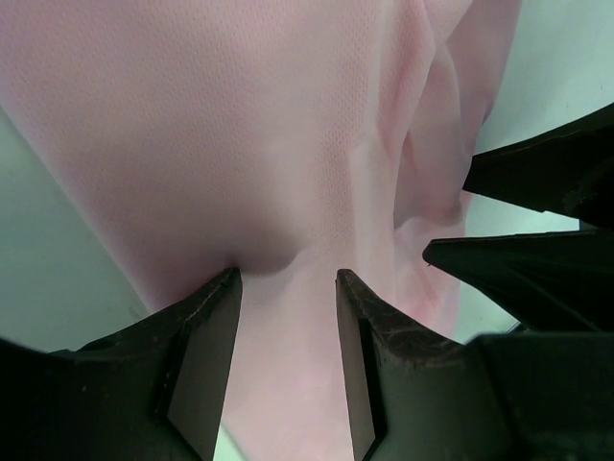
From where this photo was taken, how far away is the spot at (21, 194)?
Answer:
Estimated at 0.095 m.
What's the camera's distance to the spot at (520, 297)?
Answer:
About 0.173 m from the camera.
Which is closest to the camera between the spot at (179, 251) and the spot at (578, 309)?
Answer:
The spot at (179, 251) is nearer the lens.
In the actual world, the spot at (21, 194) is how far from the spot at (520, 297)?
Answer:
Around 0.194 m.
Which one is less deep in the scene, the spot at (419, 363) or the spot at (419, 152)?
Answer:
Going with the spot at (419, 363).
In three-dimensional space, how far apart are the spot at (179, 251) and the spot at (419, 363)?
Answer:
Somewhere around 0.101 m.
